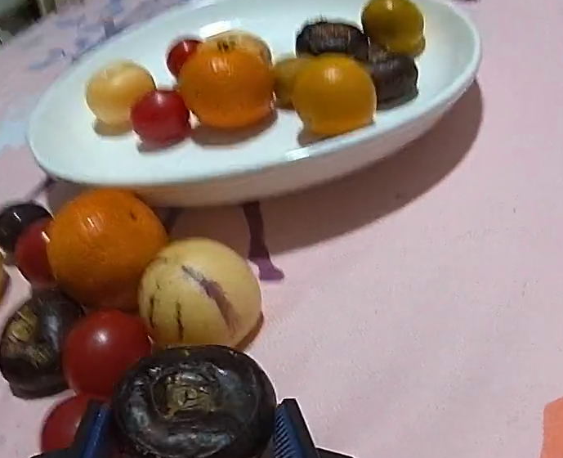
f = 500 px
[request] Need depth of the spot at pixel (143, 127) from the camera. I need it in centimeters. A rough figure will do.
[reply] 25 cm.
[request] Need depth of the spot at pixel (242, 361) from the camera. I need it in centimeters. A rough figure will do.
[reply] 12 cm.
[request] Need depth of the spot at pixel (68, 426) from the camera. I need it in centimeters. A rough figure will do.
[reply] 12 cm.
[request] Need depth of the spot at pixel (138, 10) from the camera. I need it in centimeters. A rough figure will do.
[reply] 54 cm.
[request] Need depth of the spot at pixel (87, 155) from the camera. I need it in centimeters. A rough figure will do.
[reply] 27 cm.
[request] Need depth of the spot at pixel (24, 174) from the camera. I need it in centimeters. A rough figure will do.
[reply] 30 cm.
